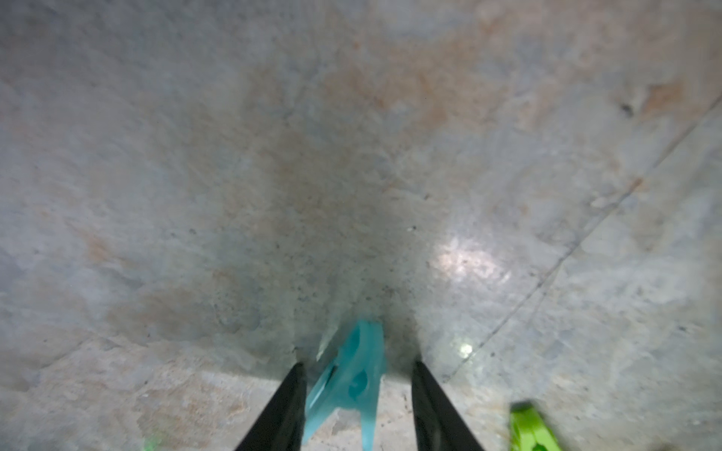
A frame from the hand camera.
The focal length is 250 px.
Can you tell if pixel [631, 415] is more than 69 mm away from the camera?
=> Yes
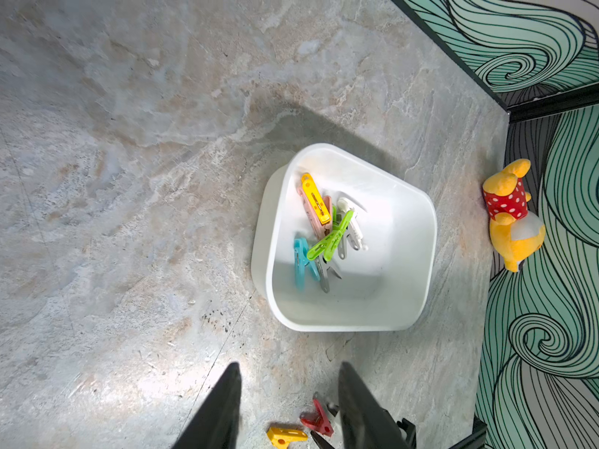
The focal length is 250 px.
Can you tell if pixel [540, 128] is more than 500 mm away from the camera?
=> Yes
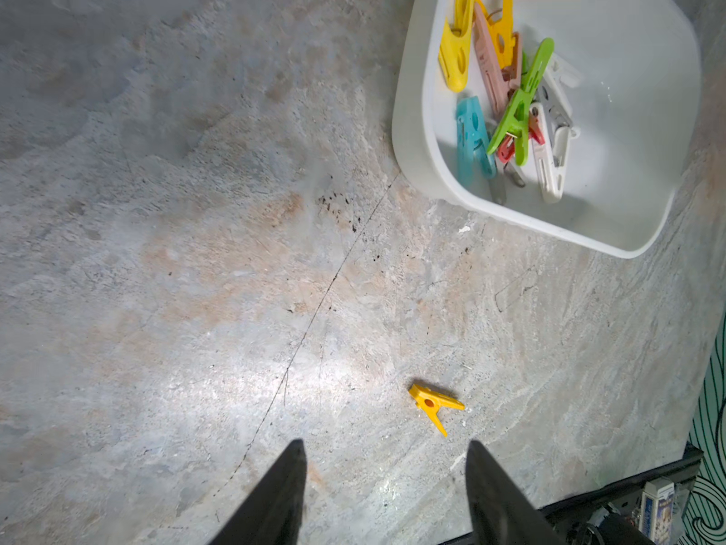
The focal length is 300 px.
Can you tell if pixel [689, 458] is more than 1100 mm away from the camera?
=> No
